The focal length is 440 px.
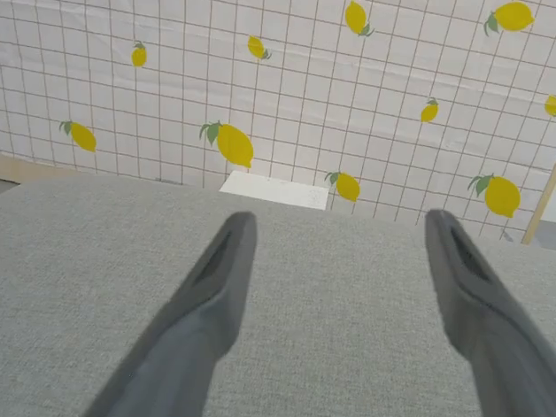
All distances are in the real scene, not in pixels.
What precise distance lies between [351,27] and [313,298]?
2.124 ft

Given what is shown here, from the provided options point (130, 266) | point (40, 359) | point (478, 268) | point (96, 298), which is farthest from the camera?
point (130, 266)

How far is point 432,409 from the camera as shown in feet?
0.796

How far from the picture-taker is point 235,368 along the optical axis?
0.263 metres

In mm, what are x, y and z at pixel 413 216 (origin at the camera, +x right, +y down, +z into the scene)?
(311, 16, 974)

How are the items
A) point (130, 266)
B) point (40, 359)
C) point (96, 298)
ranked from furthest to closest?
point (130, 266)
point (96, 298)
point (40, 359)

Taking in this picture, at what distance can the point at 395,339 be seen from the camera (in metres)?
0.289

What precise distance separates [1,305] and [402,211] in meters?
0.818

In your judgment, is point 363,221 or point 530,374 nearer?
point 530,374

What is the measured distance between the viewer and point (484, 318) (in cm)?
8.9

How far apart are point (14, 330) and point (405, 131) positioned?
77.7 cm

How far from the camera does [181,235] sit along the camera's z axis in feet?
1.273

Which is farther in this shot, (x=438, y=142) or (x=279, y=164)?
(x=279, y=164)

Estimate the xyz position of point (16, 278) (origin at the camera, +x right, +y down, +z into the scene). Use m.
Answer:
(-0.184, 0.049, 0.323)

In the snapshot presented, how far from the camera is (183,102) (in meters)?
0.941

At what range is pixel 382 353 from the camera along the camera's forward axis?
27.7 cm

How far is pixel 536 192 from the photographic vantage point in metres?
0.893

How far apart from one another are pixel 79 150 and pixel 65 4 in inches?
12.47

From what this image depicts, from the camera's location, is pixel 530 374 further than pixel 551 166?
No

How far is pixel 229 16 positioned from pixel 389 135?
396mm

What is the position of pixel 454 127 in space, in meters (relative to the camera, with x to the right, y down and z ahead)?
(0.363, -0.170, 0.862)

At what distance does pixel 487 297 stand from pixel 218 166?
936 millimetres

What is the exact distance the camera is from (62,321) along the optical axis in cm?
28.9
